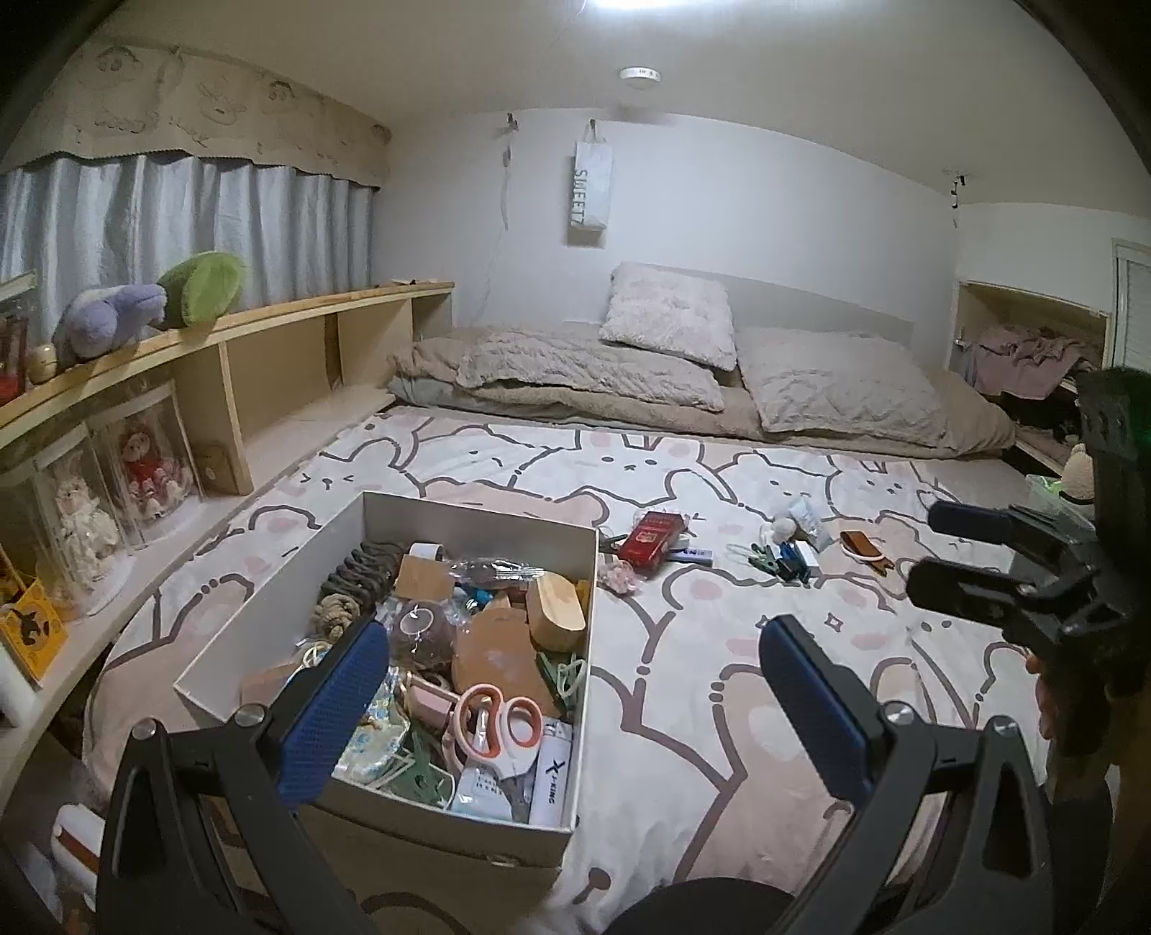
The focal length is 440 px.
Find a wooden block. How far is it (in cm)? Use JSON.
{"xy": [554, 608], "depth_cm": 34.9}
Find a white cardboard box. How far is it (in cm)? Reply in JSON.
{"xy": [474, 513], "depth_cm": 44.7}
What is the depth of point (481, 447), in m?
0.88
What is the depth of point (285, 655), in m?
0.31
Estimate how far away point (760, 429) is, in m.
1.05
